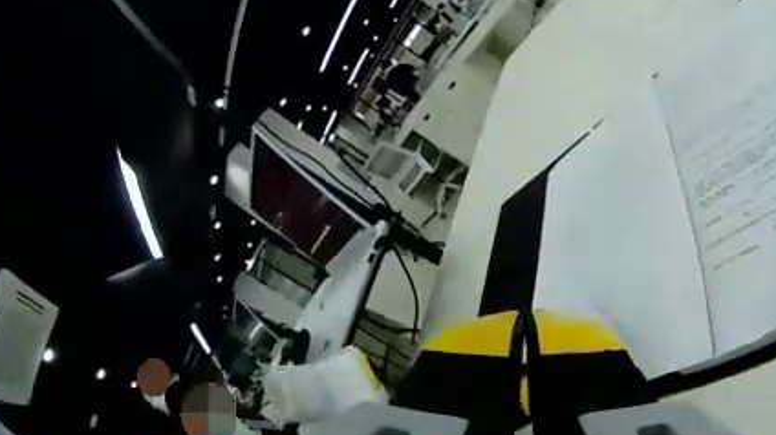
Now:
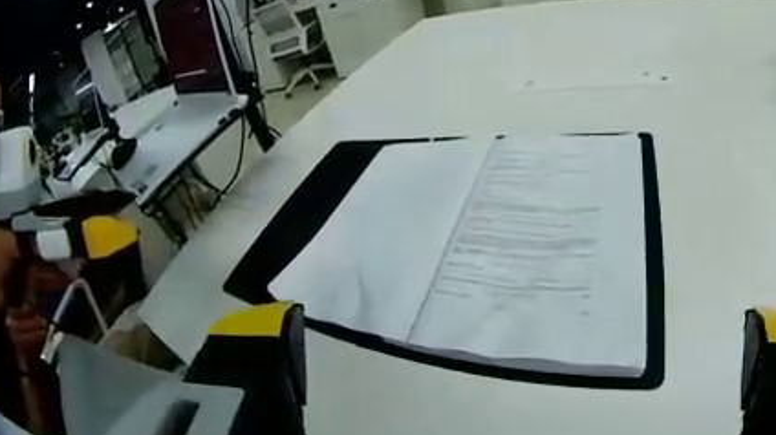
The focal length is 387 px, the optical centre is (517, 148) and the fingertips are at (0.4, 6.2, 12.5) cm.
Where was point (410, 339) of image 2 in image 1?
[719, 349]
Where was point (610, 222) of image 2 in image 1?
out of view
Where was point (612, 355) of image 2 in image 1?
out of view
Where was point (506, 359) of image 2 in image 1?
out of view
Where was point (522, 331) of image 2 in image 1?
out of view
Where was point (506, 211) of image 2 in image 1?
[722, 125]
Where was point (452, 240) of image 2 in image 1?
[691, 198]
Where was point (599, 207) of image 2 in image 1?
out of view
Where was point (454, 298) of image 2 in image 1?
[742, 260]
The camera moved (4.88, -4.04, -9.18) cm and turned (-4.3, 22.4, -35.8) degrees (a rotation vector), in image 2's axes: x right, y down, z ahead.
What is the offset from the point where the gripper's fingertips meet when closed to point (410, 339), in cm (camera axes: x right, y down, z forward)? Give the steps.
In image 1: (719, 349)
Lens distortion: too large to triangulate
Depth by eye ≈ 28.0 cm
Right of the camera ≈ -8.7 cm
Down from the camera ≈ 15.6 cm
Offset = (right, down, depth) − fingertips = (-8.7, 15.6, 28.0) − (0.4, 6.2, 12.5) = (-9.1, 9.4, 15.5) cm
Would closing now pinch that exact spot? no
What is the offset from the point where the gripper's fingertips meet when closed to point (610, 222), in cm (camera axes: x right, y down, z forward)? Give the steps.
In image 1: out of view, so can't triangulate
Depth by eye ≈ 35.2 cm
Right of the camera ≈ 8.8 cm
Down from the camera ≈ 6.9 cm
Offset = (right, down, depth) − fingertips = (8.8, 6.9, 35.2) − (0.4, 6.2, 12.5) = (8.4, 0.7, 22.7) cm
Would closing now pinch that exact spot? no
